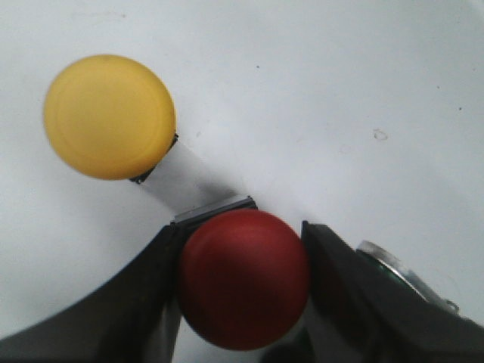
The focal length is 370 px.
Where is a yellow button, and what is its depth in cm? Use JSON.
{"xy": [110, 115], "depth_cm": 11.2}
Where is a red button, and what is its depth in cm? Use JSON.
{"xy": [243, 279], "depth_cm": 10.0}
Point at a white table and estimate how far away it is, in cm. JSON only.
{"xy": [340, 84], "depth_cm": 21.1}
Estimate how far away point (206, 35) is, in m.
0.195
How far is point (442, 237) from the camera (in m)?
0.223
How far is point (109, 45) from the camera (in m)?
0.184
